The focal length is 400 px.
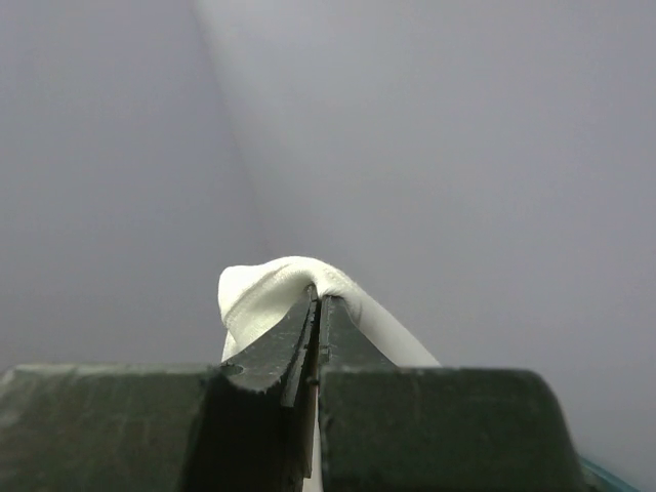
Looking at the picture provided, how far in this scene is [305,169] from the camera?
75.9 centimetres

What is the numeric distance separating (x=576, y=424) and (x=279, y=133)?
68.9 centimetres

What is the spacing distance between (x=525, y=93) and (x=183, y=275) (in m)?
0.707

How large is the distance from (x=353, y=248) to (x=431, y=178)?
245 mm

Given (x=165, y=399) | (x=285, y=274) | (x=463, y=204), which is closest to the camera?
(x=165, y=399)

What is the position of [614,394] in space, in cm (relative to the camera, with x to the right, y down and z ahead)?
(36.9, 19.9, 52.8)

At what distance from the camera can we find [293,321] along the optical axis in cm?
10.5

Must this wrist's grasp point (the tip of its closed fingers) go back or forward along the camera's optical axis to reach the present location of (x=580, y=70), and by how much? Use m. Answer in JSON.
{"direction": "forward", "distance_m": 0.242}

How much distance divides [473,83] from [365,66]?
0.161 metres

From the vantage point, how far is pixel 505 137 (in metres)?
0.473

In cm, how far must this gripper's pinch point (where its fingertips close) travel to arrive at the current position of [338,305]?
3.1

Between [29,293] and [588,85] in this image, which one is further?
[29,293]

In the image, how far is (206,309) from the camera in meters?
0.905

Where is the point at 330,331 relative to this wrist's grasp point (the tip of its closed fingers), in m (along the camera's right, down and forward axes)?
(0.004, 0.002, -0.053)

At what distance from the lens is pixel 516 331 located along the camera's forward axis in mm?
594

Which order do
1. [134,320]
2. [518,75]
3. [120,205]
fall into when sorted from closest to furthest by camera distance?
1. [518,75]
2. [120,205]
3. [134,320]

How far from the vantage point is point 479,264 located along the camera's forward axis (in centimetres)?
58.7

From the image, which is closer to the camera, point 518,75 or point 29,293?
point 518,75

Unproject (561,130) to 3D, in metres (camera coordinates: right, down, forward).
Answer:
(0.241, -0.121, 0.428)

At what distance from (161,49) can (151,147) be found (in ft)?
0.573

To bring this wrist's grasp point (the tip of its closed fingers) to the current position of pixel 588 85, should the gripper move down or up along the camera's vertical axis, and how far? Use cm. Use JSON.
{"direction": "up", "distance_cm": 17.4}

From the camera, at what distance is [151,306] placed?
80.8cm

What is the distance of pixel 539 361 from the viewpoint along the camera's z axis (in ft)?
1.929

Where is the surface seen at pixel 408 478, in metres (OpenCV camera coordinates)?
(0.005, 0.017, 0.029)

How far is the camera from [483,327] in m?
0.635

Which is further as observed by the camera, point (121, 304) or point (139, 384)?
point (121, 304)

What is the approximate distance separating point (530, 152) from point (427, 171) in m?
0.145
